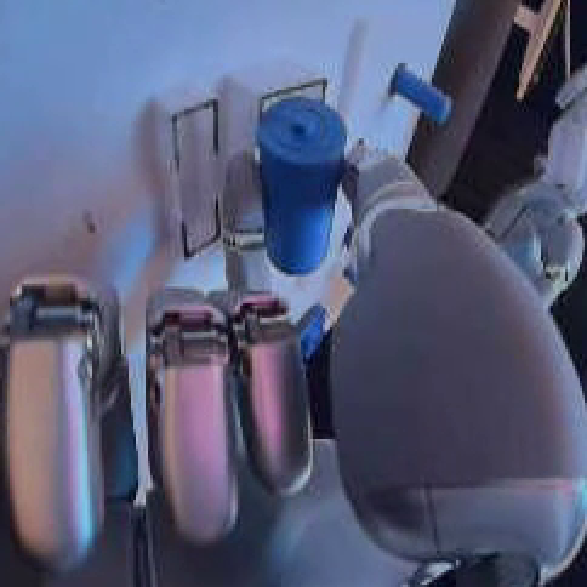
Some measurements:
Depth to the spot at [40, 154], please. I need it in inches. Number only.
3
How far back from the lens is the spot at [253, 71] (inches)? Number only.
5
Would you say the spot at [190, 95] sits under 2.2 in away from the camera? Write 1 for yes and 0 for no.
0
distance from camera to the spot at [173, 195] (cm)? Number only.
12
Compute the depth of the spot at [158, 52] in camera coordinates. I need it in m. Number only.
0.09
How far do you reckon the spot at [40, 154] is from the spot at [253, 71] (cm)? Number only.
9
